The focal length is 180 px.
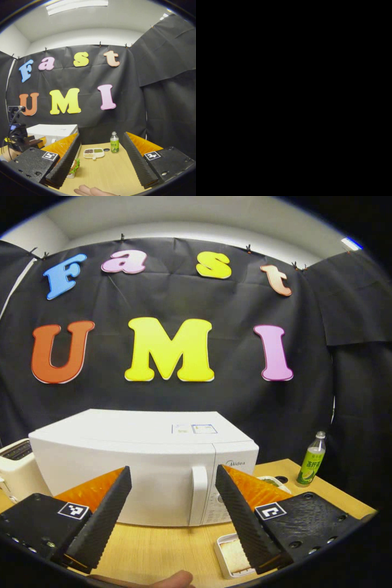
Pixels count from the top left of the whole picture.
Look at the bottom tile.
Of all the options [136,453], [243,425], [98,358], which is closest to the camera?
[136,453]

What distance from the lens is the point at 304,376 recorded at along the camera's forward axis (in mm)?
769

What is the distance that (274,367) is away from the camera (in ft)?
2.40

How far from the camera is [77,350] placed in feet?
1.84

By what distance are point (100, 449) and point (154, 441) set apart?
0.09 metres

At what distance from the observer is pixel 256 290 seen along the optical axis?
28.33 inches

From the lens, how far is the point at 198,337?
667mm

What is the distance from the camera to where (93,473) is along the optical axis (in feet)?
0.72

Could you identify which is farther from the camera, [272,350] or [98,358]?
[272,350]

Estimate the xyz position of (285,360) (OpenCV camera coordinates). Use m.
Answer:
(0.436, -0.170, 0.747)

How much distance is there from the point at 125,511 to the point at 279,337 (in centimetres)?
92.0

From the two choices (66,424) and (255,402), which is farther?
(255,402)

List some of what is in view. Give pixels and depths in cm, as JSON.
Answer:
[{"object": "microwave", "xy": [144, 468], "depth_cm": 22.9}]

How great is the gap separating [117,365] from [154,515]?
0.58 meters

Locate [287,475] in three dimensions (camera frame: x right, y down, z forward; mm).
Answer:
(341, 336, 498)

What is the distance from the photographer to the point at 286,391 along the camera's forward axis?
74.7cm

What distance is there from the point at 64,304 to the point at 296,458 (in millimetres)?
1469

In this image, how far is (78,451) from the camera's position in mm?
212
